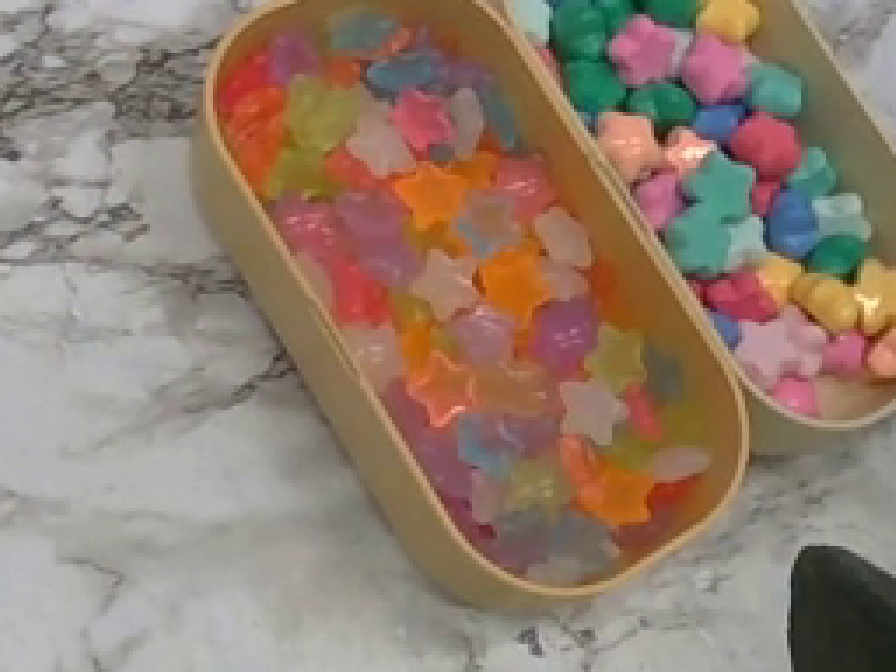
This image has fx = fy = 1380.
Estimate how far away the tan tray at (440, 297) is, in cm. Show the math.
Real size ≈ 10.8 cm
Opposite edges: (306, 379), (617, 190)
Size in the image = √((617 − 306)² + (379 − 190)²) = 364 px
Depth = focal length × real size ÷ size in the image = 1380 × 10.8 ÷ 364 = 40.9 cm
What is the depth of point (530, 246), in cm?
40.9
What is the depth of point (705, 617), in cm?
42.0
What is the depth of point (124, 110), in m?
0.412
